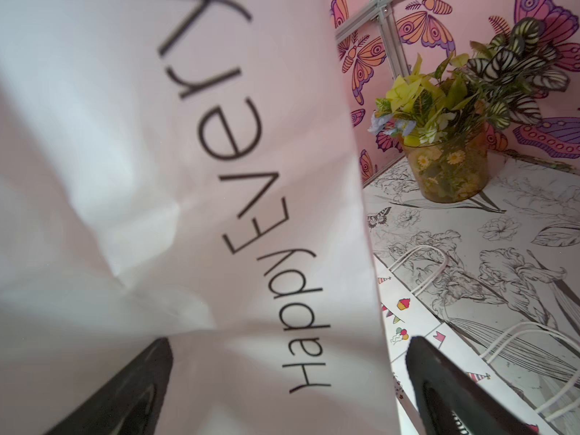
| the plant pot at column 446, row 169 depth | 533 mm |
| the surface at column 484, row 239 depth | 482 mm |
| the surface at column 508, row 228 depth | 472 mm |
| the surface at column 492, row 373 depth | 354 mm |
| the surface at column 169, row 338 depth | 97 mm |
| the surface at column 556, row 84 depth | 353 mm |
